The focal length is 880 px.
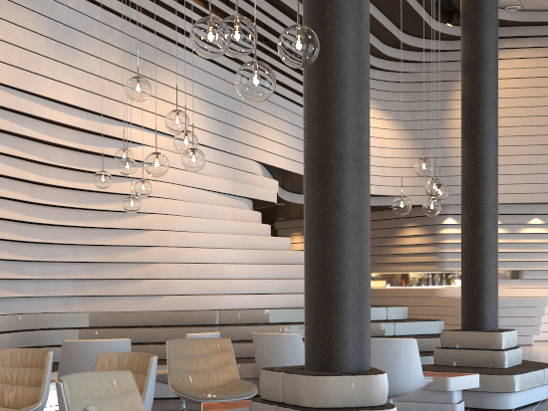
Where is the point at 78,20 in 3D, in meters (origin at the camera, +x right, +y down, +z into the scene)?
(-1.84, -1.72, 8.59)

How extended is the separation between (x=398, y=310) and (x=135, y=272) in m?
3.34

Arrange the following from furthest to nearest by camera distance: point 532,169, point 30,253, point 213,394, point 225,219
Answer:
point 532,169 > point 225,219 > point 30,253 > point 213,394

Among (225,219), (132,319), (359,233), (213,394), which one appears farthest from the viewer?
(225,219)

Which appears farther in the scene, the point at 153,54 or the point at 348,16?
the point at 153,54

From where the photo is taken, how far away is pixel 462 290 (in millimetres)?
8939

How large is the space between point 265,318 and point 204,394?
367cm

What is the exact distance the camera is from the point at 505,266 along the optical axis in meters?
17.4

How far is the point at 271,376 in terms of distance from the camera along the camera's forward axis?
4833 mm

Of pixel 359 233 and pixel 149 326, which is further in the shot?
pixel 149 326

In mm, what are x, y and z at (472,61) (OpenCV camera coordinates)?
(2006, -1442, 9027)

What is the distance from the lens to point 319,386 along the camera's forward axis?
4.53 metres

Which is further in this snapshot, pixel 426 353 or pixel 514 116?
pixel 514 116

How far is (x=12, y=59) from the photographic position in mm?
7691

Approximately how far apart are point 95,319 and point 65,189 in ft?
4.97

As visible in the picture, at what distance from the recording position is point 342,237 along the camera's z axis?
15.7 feet

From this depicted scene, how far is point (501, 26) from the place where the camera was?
16.6m

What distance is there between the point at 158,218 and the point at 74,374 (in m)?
5.57

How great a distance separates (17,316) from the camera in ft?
29.1

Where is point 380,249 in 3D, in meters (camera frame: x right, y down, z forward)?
(2.25, 0.93, 18.57)

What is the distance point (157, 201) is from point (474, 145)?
3.46 metres

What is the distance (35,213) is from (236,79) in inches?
212

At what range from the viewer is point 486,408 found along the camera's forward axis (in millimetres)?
7996
